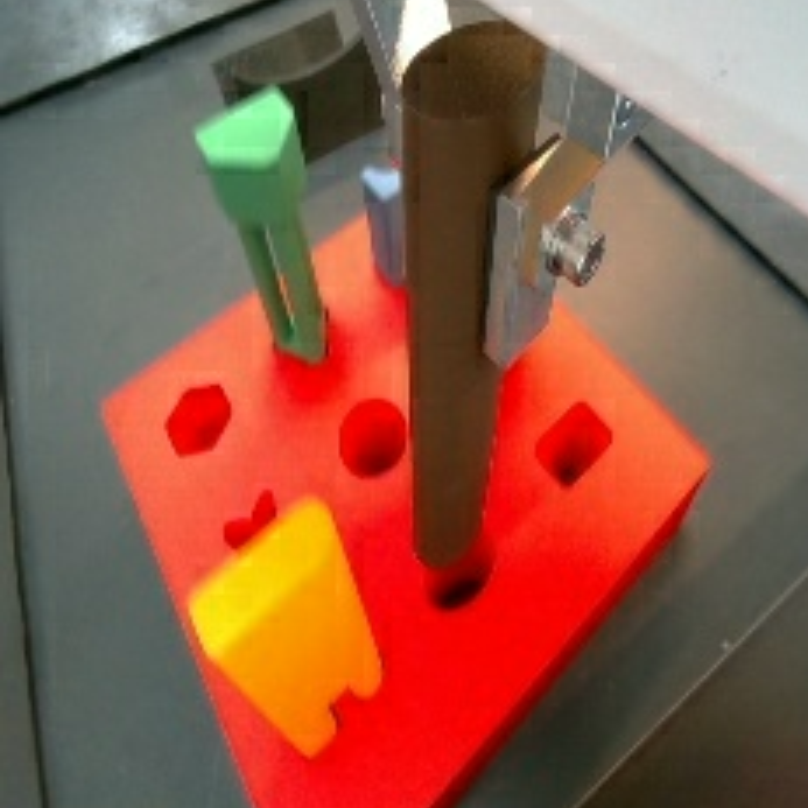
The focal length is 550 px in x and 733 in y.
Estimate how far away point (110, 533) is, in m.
0.320
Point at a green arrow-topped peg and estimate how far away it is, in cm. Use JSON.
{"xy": [253, 155], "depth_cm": 22.4}
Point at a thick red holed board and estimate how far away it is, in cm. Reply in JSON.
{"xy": [592, 477], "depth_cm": 26.5}
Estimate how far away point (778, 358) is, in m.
0.353
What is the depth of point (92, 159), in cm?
49.1
